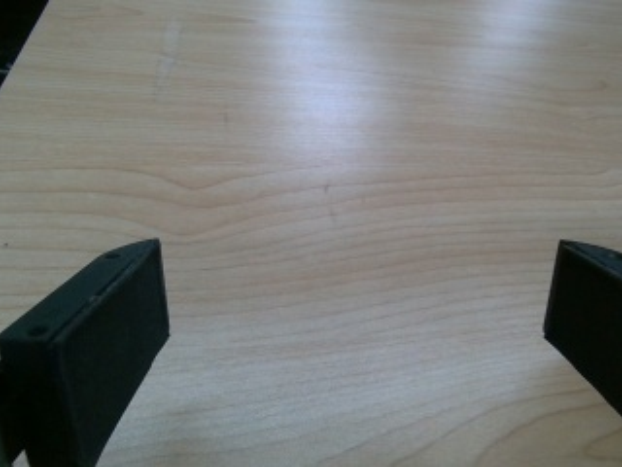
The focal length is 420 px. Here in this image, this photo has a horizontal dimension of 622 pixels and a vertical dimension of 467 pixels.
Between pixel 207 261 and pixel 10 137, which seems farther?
pixel 10 137

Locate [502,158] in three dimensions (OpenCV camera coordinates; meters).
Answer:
(0.102, -0.040, 0.223)

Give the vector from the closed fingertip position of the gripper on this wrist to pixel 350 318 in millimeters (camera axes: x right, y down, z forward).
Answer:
(2, 23, 37)

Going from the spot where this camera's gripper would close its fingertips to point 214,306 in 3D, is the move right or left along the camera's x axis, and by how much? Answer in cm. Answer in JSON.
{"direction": "left", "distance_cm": 4.5}

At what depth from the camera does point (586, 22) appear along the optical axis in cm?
37.7

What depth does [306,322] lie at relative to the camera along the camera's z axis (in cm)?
14.7

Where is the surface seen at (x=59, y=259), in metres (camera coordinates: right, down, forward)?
(-0.088, 0.009, 0.149)

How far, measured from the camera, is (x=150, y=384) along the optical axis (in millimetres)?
127

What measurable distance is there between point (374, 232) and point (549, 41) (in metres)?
0.275

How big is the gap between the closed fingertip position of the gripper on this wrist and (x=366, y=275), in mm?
51

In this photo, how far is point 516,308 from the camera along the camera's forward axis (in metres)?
0.162

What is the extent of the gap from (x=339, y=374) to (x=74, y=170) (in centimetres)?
13.5

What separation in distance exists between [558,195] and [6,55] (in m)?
1.573

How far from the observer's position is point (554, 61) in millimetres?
312

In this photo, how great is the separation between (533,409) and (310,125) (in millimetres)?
158

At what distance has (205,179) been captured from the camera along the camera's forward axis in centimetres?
18.3

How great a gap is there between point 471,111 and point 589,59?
15.7 centimetres

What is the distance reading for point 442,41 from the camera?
1.001ft

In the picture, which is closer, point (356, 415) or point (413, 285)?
point (356, 415)

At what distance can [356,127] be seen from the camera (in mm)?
222

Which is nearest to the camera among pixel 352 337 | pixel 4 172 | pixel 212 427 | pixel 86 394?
pixel 86 394

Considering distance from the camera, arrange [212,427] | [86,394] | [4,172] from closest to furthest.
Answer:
[86,394] < [212,427] < [4,172]

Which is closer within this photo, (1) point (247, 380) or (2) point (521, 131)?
(1) point (247, 380)

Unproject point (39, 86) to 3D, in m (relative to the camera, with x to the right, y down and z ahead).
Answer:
(-0.133, -0.072, 0.208)

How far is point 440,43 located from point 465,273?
0.670ft

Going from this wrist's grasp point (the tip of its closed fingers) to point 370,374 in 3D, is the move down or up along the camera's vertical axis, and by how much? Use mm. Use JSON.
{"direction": "down", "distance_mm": 39}

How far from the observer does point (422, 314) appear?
155 mm
